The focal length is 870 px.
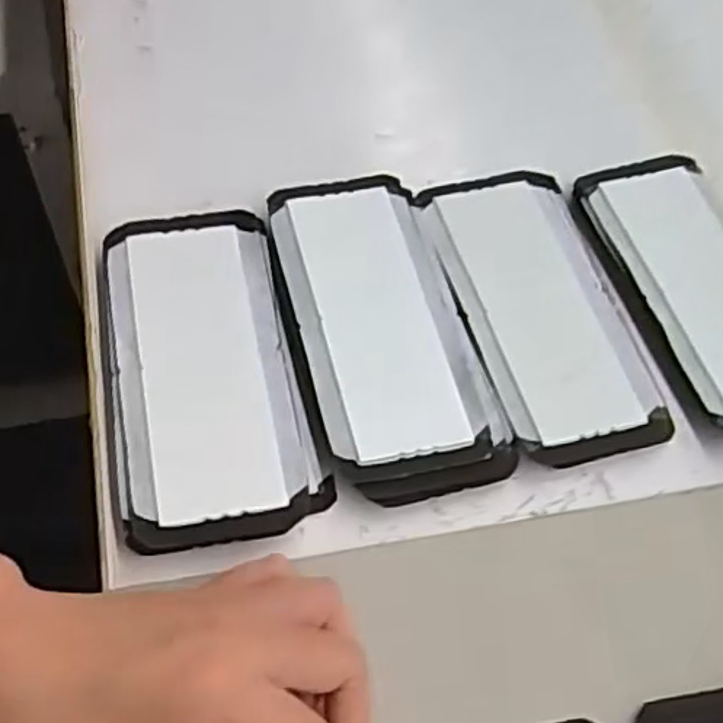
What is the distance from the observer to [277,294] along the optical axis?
41.4 cm

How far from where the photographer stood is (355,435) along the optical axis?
37.1 cm

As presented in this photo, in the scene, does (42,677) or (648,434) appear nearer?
(42,677)

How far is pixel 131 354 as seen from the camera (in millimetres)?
389

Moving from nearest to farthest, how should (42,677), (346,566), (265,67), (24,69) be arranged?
(42,677), (346,566), (265,67), (24,69)

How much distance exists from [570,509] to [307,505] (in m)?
0.115

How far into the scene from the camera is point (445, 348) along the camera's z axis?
0.393m

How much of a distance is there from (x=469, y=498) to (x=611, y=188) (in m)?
0.193

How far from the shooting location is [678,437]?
1.295 ft

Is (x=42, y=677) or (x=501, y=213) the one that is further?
(x=501, y=213)

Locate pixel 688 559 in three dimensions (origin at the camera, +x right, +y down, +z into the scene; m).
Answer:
(0.141, 0.085, 0.374)

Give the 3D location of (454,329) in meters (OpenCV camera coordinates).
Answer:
(0.043, -0.015, 0.402)

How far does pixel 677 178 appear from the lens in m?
0.461

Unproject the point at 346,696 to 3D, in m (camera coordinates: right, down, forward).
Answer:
(-0.005, 0.117, 0.305)

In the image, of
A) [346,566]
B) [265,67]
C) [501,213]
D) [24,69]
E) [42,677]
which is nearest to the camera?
[42,677]

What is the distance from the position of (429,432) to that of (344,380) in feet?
0.145

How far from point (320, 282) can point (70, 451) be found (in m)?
0.737

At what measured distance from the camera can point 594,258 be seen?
0.448 metres

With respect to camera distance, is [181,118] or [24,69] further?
[24,69]

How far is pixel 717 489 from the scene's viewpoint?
386 millimetres

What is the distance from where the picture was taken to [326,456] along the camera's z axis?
0.375 metres

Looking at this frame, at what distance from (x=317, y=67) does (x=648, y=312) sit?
31.8cm

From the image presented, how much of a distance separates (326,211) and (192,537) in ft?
0.587
